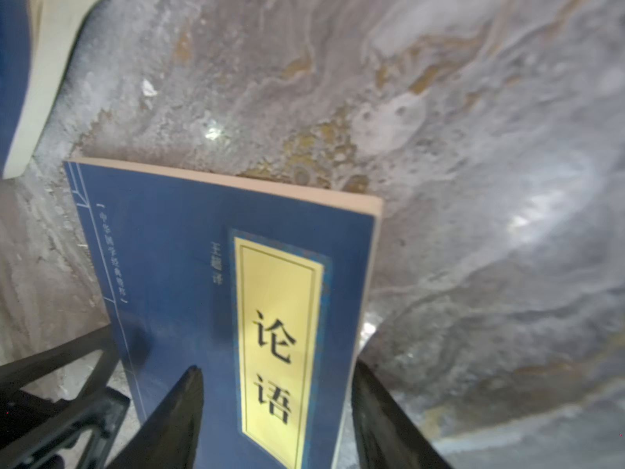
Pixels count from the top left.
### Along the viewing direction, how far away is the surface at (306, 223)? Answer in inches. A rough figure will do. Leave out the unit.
3

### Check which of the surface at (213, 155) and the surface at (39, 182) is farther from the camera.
surface at (39, 182)

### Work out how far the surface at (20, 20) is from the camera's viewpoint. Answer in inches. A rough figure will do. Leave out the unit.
3

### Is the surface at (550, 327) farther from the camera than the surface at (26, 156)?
No

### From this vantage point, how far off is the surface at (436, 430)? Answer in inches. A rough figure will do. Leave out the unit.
4

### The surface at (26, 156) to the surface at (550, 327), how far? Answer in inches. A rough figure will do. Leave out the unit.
9

